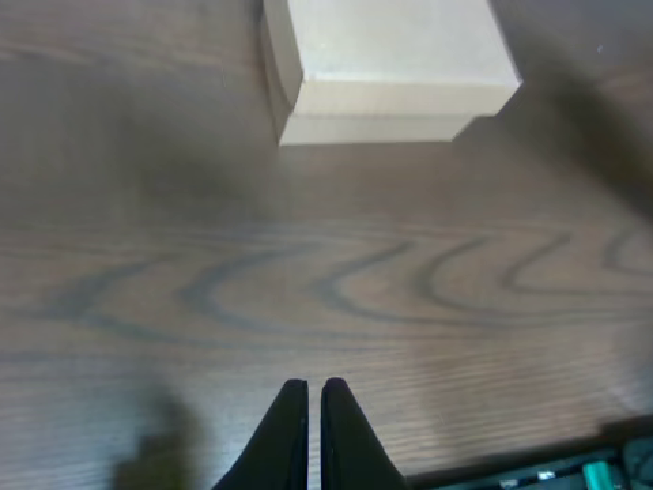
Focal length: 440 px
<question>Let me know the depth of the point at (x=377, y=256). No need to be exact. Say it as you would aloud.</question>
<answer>Four hundred fourteen millimetres.</answer>
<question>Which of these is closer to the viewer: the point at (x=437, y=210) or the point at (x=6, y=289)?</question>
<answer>The point at (x=6, y=289).</answer>
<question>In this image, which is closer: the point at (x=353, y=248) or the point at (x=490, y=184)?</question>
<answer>The point at (x=353, y=248).</answer>
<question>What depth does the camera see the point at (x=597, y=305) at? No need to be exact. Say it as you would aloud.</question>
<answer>Four hundred seventy-four millimetres.</answer>
